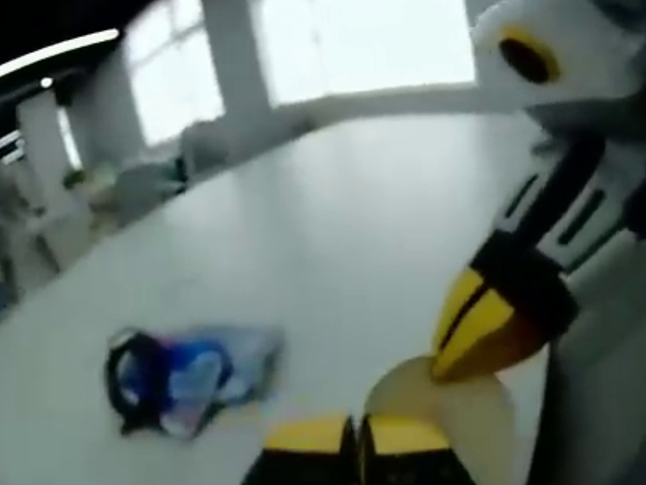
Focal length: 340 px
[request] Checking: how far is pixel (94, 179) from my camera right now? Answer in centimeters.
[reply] 282.5 cm
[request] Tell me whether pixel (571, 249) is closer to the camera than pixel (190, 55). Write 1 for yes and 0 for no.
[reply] 1
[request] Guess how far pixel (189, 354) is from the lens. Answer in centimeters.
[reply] 33.8 cm
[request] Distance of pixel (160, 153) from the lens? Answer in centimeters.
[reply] 400.8 cm
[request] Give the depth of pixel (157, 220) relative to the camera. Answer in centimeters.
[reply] 97.8 cm
